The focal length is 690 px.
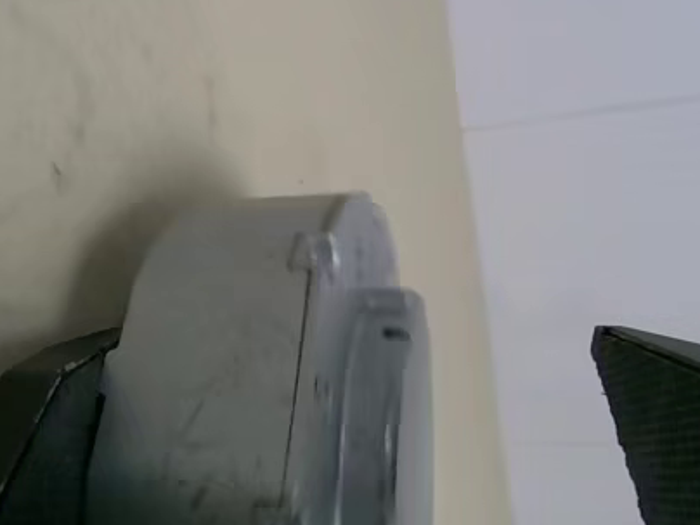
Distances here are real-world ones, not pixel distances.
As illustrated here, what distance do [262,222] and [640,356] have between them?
5.4cm

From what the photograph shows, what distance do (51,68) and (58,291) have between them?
1.28 inches

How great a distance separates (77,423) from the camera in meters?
0.07

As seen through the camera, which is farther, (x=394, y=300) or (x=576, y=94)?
(x=576, y=94)

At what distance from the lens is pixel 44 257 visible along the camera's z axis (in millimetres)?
93

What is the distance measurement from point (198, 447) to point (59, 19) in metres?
0.07

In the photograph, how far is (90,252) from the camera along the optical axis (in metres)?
0.10

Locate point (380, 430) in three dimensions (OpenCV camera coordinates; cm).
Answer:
(0.4, 2.0, 8.3)

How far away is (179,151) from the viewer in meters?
0.13

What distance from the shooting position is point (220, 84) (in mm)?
146

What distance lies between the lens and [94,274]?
4.04 inches

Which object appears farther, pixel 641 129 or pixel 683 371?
pixel 641 129

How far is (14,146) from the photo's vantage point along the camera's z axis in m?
0.09

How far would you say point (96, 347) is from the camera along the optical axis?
82 mm

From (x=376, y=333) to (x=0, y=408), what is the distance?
4.8cm

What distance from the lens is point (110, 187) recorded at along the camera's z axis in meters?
0.11

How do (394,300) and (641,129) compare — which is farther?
(641,129)

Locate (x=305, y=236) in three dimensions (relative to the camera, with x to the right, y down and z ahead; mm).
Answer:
(-6, -3, 93)

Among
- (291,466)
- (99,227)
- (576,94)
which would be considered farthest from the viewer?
(576,94)

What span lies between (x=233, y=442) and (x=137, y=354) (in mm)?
17

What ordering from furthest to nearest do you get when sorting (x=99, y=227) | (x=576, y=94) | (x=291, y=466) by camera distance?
(x=576, y=94), (x=99, y=227), (x=291, y=466)

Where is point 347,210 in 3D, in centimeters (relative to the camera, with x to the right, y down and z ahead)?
(-0.1, -0.8, 10.2)
